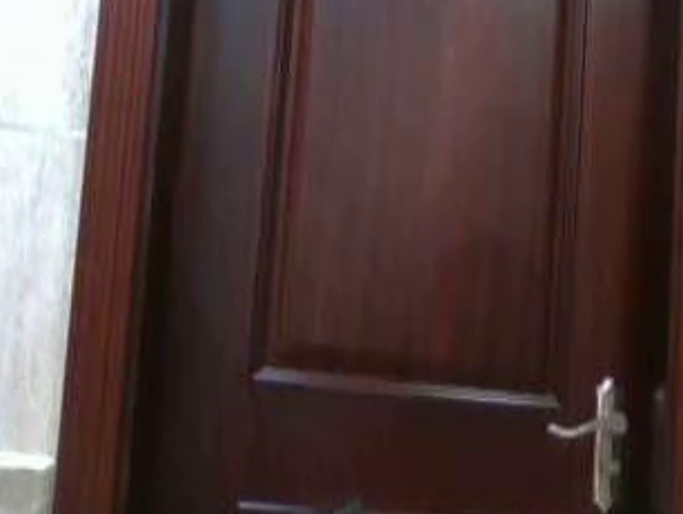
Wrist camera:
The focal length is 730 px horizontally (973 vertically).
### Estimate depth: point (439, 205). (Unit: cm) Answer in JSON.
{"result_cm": 102.3}

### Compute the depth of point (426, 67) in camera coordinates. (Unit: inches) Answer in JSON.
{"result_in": 41.0}

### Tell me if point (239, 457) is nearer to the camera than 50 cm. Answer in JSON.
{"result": false}

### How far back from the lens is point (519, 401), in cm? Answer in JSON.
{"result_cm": 99.1}

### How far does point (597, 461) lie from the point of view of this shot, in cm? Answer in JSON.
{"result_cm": 97.3}

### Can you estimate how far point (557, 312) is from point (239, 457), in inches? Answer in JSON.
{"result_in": 18.1}

